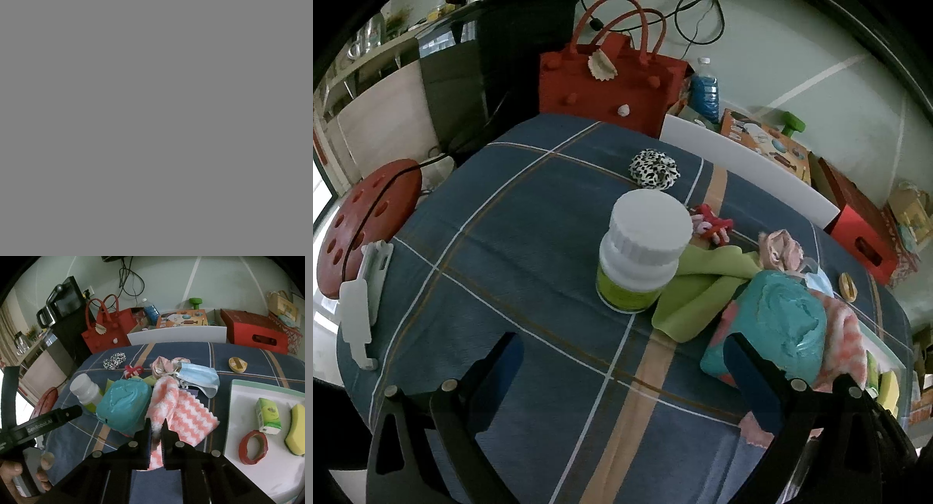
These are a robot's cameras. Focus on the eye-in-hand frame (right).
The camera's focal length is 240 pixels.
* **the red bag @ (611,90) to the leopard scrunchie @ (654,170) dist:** 26.3 cm
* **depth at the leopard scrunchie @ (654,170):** 27.0 cm
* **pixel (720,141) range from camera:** 36.3 cm
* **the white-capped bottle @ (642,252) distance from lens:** 13.4 cm
